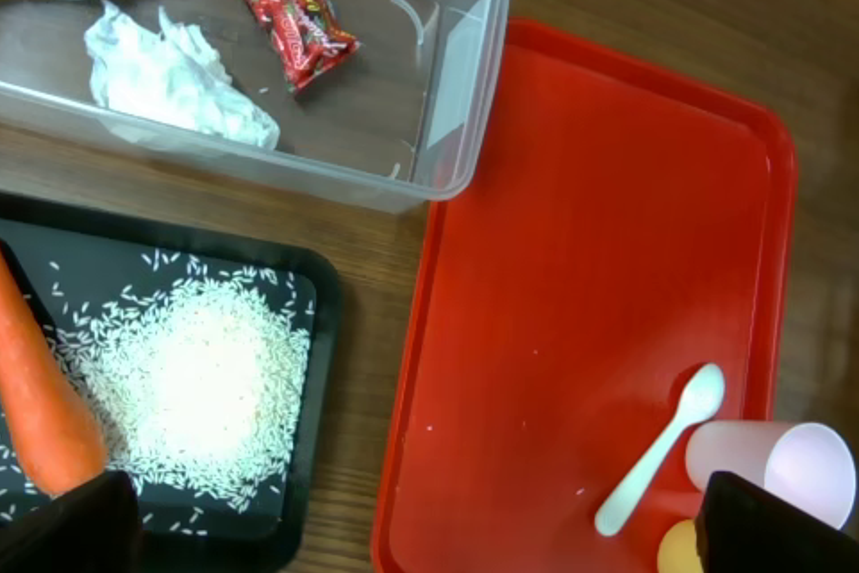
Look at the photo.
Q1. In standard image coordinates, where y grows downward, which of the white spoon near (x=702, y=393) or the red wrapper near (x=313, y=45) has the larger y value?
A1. The white spoon

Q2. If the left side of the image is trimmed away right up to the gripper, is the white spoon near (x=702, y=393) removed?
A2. No

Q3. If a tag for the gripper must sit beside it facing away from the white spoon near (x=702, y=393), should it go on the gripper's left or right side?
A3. Left

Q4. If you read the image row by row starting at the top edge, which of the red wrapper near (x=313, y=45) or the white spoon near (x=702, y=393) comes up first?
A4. The red wrapper

